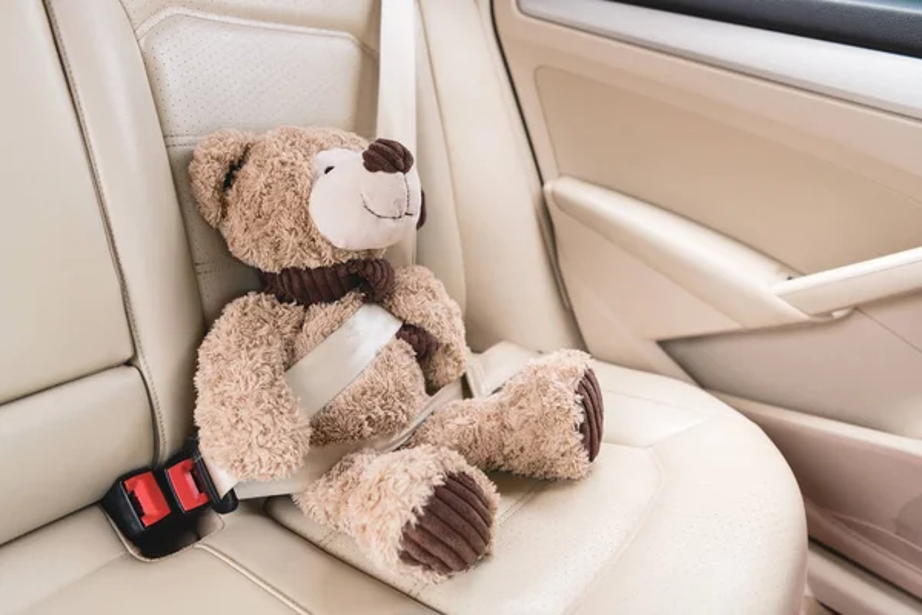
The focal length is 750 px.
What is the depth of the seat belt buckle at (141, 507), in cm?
92.9
